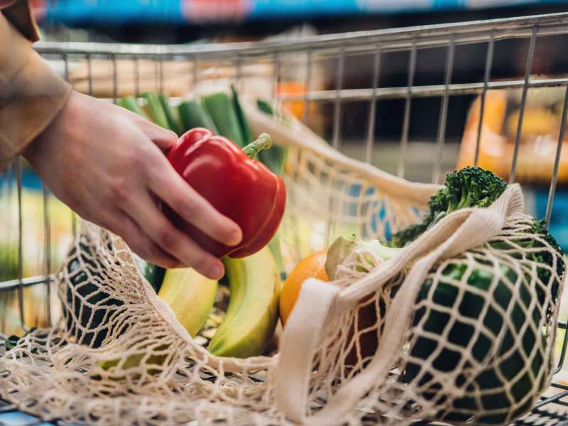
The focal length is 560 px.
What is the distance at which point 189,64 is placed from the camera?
1135 mm

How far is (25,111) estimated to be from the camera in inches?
18.6

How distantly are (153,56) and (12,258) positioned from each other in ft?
1.44

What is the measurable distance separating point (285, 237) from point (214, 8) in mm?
942

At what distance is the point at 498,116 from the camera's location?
1.48 m

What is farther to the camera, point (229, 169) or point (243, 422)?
point (229, 169)

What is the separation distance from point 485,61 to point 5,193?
1.15m

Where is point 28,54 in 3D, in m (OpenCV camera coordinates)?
(-0.22, -0.14, 0.49)

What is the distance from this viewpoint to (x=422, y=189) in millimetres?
792

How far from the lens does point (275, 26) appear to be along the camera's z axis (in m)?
1.69

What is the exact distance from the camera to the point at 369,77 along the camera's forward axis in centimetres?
155

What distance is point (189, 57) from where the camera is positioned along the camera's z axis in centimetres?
107

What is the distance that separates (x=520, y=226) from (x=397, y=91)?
44 centimetres

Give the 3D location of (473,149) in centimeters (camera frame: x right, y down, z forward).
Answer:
(51, -17, 151)

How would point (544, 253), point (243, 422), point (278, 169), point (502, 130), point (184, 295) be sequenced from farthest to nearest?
1. point (502, 130)
2. point (278, 169)
3. point (184, 295)
4. point (544, 253)
5. point (243, 422)

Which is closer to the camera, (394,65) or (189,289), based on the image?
(189,289)

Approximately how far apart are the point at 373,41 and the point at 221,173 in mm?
421

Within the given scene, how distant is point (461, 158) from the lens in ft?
4.99

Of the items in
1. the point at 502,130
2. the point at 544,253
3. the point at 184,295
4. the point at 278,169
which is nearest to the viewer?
the point at 544,253

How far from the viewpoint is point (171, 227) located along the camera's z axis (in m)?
0.43

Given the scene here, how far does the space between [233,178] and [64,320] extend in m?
0.33

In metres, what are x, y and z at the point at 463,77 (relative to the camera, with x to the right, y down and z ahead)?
(0.48, -0.37, 1.51)
